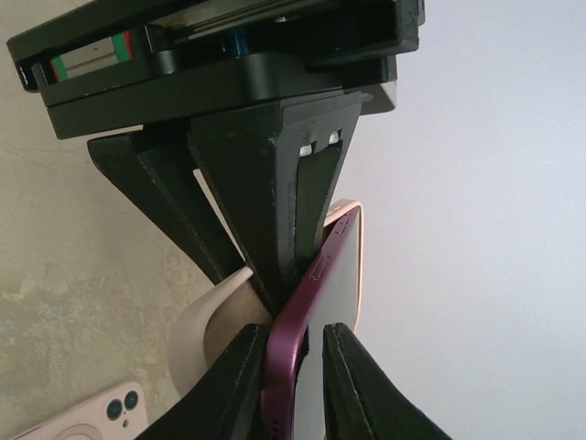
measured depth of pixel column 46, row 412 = 271 millimetres
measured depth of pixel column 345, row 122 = 110 millimetres
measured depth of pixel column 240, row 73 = 66 millimetres
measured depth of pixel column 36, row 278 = 285 millimetres
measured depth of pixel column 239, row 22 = 69 millimetres
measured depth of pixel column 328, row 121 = 96 millimetres
